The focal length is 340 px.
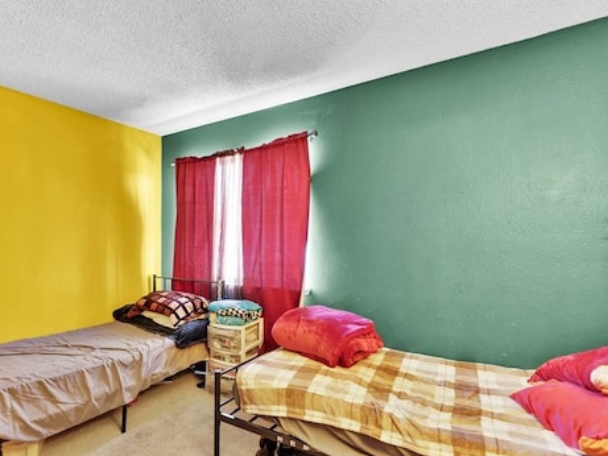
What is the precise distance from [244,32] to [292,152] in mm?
1118

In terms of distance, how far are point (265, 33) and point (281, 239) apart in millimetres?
1604

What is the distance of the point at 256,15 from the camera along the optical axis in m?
1.96

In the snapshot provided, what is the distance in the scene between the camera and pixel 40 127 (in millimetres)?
2810

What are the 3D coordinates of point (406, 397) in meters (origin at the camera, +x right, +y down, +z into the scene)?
(0.52, 0.89, 1.79)

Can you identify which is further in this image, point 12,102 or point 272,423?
point 12,102

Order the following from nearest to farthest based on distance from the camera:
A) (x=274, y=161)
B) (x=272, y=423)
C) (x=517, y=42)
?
(x=272, y=423)
(x=517, y=42)
(x=274, y=161)

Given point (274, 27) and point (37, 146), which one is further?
point (37, 146)

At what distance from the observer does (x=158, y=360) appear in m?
2.67

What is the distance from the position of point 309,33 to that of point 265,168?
1261 mm

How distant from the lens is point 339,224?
2.92m

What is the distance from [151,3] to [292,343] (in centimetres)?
217

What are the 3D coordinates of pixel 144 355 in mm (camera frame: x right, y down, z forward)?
(-1271, 1011, 2518)

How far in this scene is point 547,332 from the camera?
7.31ft

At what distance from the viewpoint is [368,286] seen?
109 inches

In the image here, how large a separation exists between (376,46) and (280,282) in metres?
1.96

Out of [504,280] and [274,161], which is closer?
[504,280]

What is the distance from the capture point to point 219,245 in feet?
11.2

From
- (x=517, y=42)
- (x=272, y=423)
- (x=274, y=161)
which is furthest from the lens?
(x=274, y=161)

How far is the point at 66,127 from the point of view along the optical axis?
301cm

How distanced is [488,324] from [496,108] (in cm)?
142

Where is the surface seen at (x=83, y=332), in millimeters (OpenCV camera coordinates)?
(-2026, 964, 2870)

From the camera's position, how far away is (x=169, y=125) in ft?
12.0
